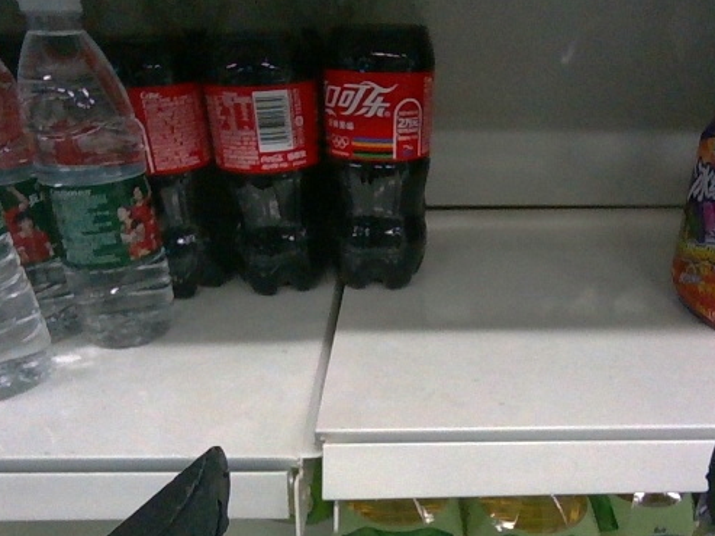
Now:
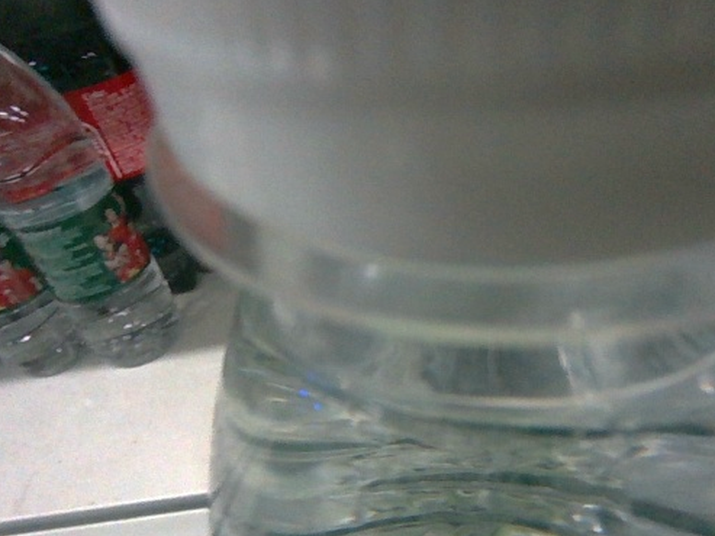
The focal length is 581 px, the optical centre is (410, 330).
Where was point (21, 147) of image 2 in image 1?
[77, 113]
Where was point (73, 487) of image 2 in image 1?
[30, 438]
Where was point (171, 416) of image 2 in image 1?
[144, 393]
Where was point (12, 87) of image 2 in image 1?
[84, 67]
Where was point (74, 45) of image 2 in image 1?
[143, 56]
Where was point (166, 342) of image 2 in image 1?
[153, 334]
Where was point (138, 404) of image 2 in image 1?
[114, 380]
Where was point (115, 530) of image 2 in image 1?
[61, 483]
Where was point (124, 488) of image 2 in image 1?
[81, 446]
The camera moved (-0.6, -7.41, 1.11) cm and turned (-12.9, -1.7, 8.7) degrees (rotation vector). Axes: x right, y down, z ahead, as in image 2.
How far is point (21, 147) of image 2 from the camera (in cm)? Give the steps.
Same point in image 1: (77, 113)
Lens distortion: small
Without the rotation = (77, 113) rotated by (12.9, 1.7, -8.7) degrees = (23, 14)
Parallax in y = 14 - 147 = -133 px
Pixels from centre = 14 - 330 = -316 px
Depth = (focal length * move down - pixels from centre * move ahead) / parallax = (581 * (-7.41) - (-316) * 1.11) / (-133) = (-4305.21 - (-350.76)) / (-133) = -3954.45 / (-133) = 29.7 cm
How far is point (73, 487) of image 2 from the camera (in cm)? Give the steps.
Same point in image 1: (30, 438)
Lens distortion: small
Without the rotation = (30, 438) rotated by (12.9, 1.7, -8.7) degrees = (74, 358)
Parallax in y = 358 - 487 = -129 px
Pixels from centre = 358 - 330 = 28 px
Depth = (focal length * move down - pixels from centre * move ahead) / parallax = (581 * (-7.41) - 28 * 1.11) / (-129) = (-4305.21 - 31.08) / (-129) = -4336.29 / (-129) = 33.6 cm
